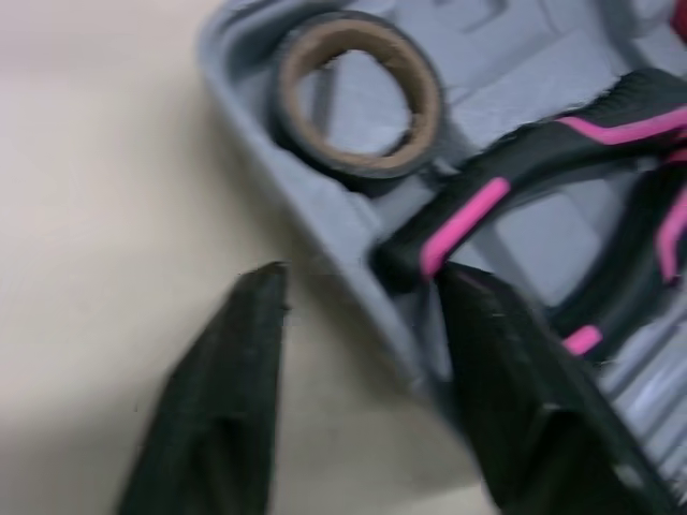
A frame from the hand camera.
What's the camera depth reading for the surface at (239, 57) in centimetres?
9.5

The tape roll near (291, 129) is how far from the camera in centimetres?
8.8

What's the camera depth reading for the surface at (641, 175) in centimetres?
11.6

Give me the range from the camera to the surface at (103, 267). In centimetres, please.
9.9

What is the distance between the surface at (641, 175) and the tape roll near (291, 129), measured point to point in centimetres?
9.9

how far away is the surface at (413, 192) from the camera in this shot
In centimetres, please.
10.2

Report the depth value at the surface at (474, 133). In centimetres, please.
10.6

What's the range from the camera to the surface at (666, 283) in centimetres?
10.2

